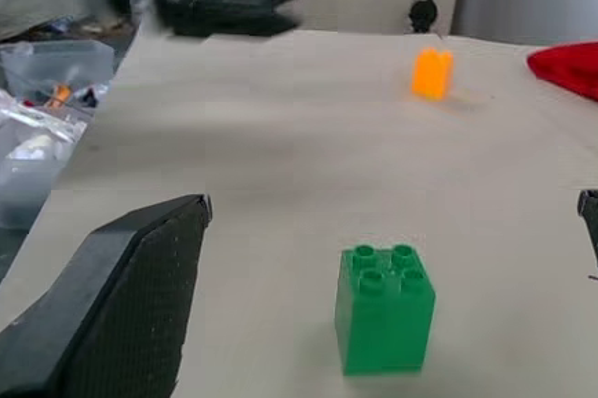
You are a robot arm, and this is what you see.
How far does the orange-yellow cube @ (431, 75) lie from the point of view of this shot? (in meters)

0.529

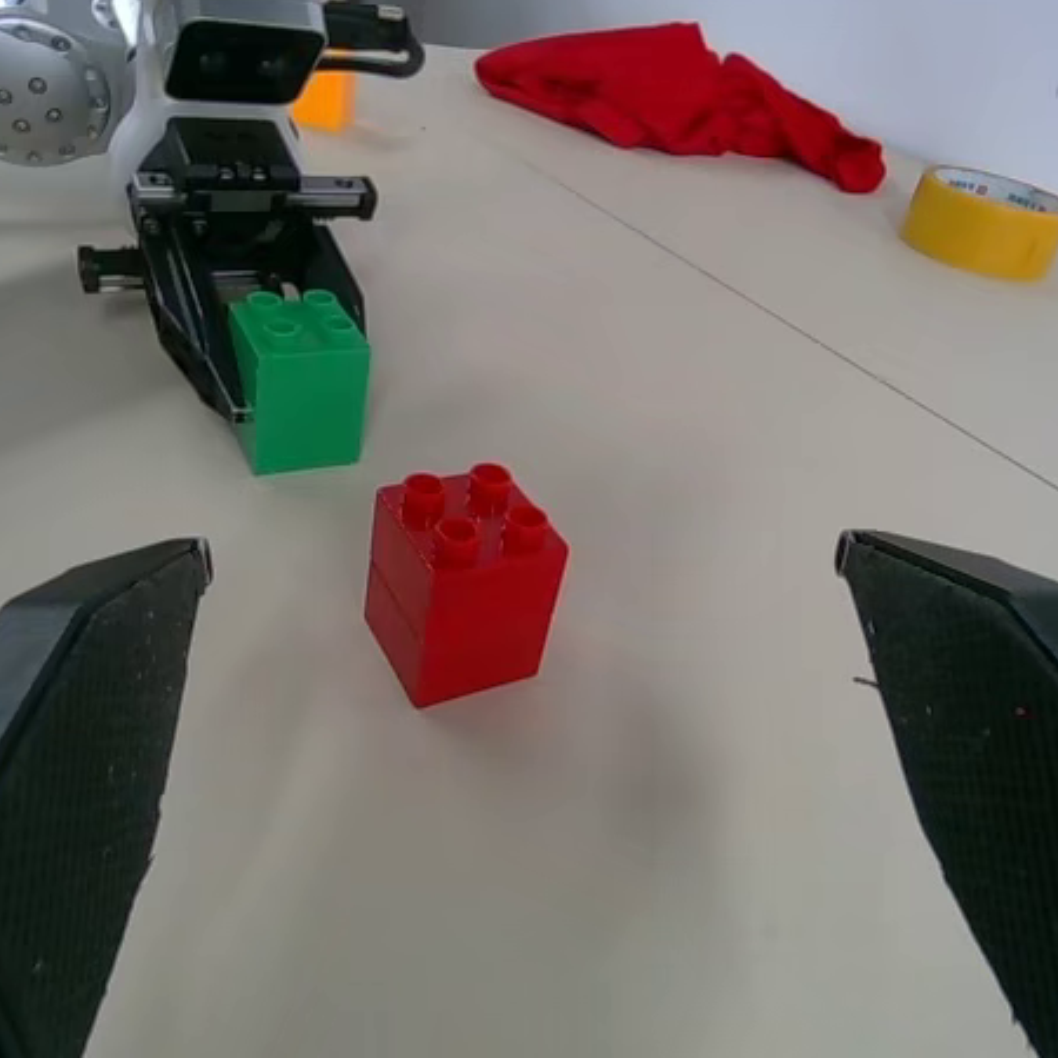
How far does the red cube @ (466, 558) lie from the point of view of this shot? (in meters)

0.184

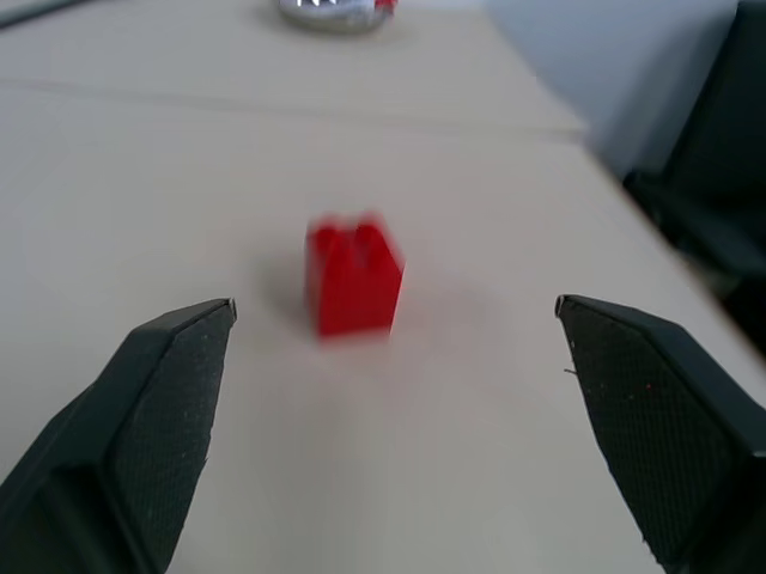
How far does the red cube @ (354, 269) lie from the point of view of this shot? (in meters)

0.169

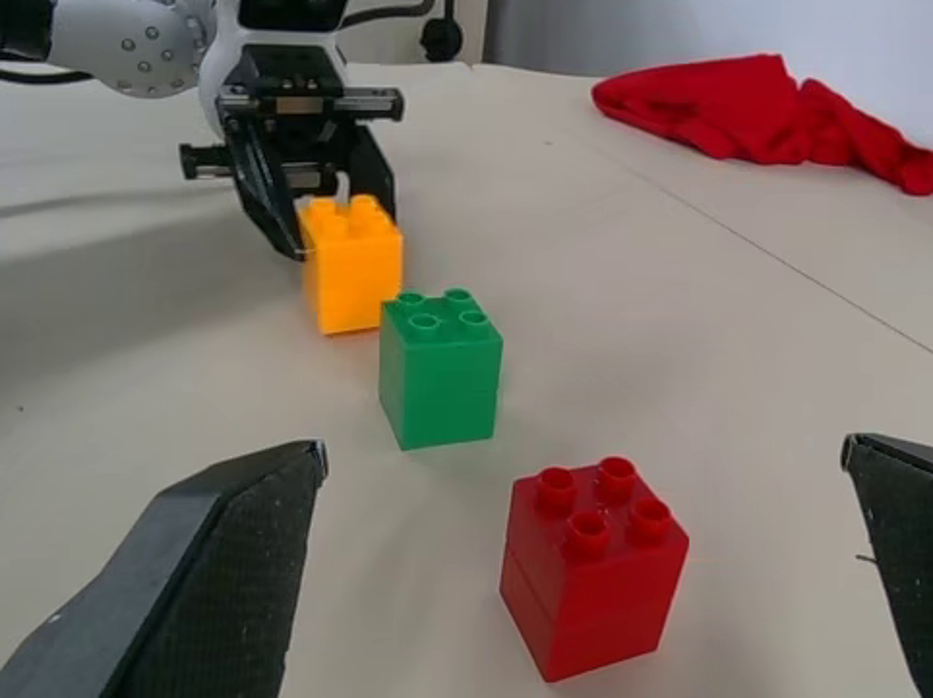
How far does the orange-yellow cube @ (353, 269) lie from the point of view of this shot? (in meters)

0.288

